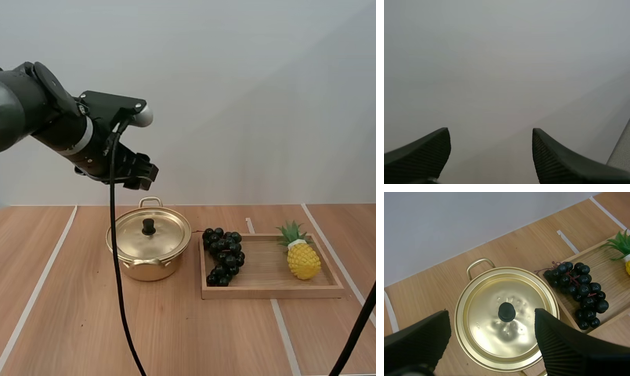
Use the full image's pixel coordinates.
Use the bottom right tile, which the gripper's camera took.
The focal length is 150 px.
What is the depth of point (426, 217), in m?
0.258
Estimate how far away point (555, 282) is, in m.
0.306
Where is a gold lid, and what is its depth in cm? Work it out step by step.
Location: (499, 341)
Endpoints: (482, 366), (526, 270)
Apparent span = sqrt((526 - 482)^2 + (366 - 270)^2) = 106 px
Actual span: about 17.1 cm
Distance from the camera = focal length * actual span / apparent span = 150 * 17.1 / 106 = 24.2 cm
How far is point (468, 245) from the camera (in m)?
0.374
